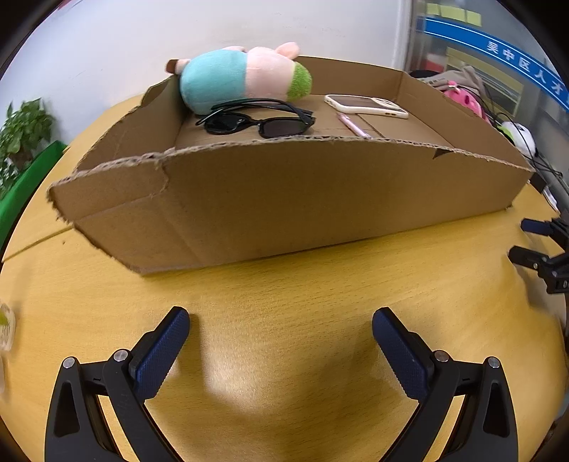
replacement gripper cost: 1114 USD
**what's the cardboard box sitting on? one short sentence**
It's sitting on a yellowish wooden table.

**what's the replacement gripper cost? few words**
1114 USD

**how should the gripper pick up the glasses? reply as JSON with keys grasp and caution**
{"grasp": "pinch the frame gently from above", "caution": "avoid squeezing or scratching the lenses"}

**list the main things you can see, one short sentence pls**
I can see a cardboard box, a plush toy, black glasses, a white handheld device, a pen-like stick, a plant, a wooden table and black gripper fingers.

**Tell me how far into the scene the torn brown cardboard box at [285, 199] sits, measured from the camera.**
3.4 inches

